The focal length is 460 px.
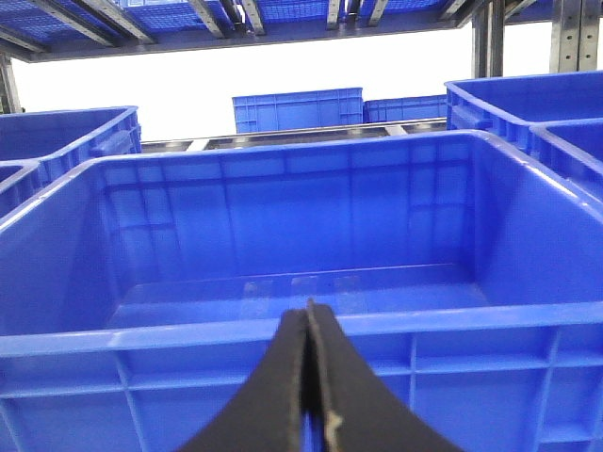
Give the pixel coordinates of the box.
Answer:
[528, 320]

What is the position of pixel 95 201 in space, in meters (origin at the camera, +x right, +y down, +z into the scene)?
(-0.215, -0.014, 0.496)

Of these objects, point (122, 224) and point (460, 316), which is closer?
point (460, 316)

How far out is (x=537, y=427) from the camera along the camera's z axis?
236 mm

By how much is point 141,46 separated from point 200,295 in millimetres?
1903

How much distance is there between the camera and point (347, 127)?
1.20m

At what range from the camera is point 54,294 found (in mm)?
402

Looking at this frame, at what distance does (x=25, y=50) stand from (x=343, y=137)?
1.64 metres

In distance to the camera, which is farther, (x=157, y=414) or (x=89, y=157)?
(x=89, y=157)

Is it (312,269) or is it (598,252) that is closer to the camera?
(598,252)

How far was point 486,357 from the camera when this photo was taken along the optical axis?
0.723 feet

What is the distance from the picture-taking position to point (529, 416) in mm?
236

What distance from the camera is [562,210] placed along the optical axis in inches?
13.11

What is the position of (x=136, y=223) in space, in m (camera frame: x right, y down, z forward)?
(-0.186, 0.009, 0.532)

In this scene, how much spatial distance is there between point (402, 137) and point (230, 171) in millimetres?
190

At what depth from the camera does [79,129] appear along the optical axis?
827mm

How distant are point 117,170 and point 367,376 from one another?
48.2cm

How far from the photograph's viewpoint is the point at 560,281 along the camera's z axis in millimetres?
340

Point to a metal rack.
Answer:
(236, 19)
